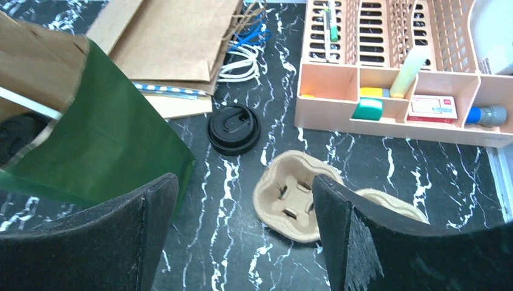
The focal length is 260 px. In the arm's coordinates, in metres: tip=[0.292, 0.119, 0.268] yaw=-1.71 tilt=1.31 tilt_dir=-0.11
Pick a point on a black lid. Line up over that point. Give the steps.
Black lid: at (234, 122)
Spot straight below the gripper: (268, 234)
Gap right in the image ~ -0.049 m
Gap up in the image ~ 0.171 m
Image right, in the arm's axes = (cos(yaw), sin(yaw)) = (cos(-1.71), sin(-1.71)) = (-0.139, -0.990)
Image up, in the arm's axes = (-sin(yaw), cos(yaw)) = (0.990, -0.139)
Move = gap right * image right + gap up * image up = -0.049 * (-0.139, -0.990) + 0.171 * (0.990, -0.139) = (0.176, 0.025) m
New position = tip + move = (0.292, 0.119) + (0.176, 0.025) = (0.468, 0.144) m
Distance to move = sqrt(0.176**2 + 0.025**2) = 0.178 m
Lined up before moving (within 0.02 m)? 0.178 >= 0.02, so no
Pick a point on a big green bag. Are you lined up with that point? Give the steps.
Big green bag: at (102, 151)
Spot straight below the gripper: (268, 234)
Gap right in the image ~ -0.131 m
Gap up in the image ~ 0.046 m
Image right, in the arm's axes = (cos(yaw), sin(yaw)) = (cos(-1.71), sin(-1.71)) = (-0.139, -0.990)
Image up, in the arm's axes = (-sin(yaw), cos(yaw)) = (0.990, -0.139)
Move = gap right * image right + gap up * image up = -0.131 * (-0.139, -0.990) + 0.046 * (0.990, -0.139) = (0.064, 0.123) m
New position = tip + move = (0.292, 0.119) + (0.064, 0.123) = (0.356, 0.242) m
Distance to move = sqrt(0.064**2 + 0.123**2) = 0.139 m
Lined up (within 0.02 m)? 0.139 >= 0.02, so no
